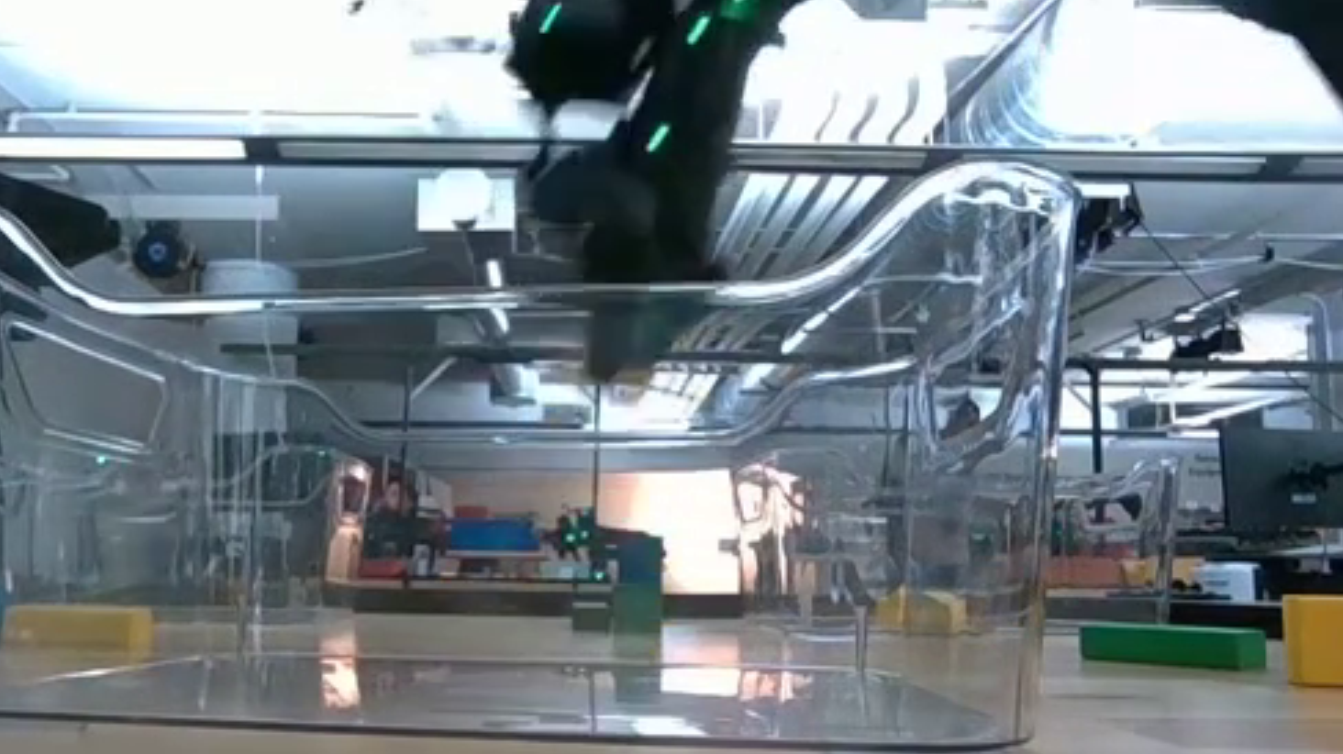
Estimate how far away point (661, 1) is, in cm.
50.1
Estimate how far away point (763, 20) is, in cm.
46.9
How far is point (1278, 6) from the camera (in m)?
0.430
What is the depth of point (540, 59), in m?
0.504
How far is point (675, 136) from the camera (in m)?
0.474
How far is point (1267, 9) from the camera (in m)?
0.436
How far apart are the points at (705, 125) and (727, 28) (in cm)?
5.2
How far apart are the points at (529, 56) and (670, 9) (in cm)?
8.1
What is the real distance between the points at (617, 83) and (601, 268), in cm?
11.3
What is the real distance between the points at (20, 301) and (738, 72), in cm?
39.4
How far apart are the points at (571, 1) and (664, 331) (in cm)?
18.7
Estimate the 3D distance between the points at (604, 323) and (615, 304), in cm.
1.2
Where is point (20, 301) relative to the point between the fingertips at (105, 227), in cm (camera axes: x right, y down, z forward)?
-8.5, 1.5, 8.2
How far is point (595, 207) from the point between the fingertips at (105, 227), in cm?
21.4
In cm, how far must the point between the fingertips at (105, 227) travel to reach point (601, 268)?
24.0
